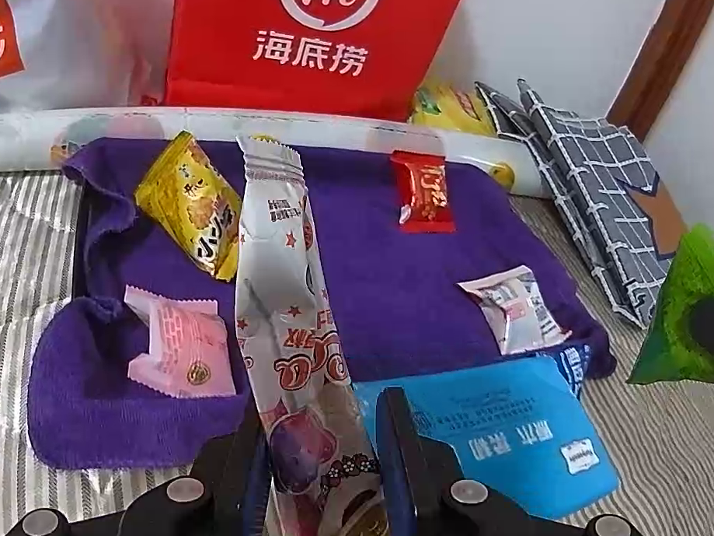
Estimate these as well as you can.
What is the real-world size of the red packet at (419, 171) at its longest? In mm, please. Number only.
67
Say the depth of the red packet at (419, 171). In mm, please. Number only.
381
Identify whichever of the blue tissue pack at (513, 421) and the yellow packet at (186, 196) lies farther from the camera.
yellow packet
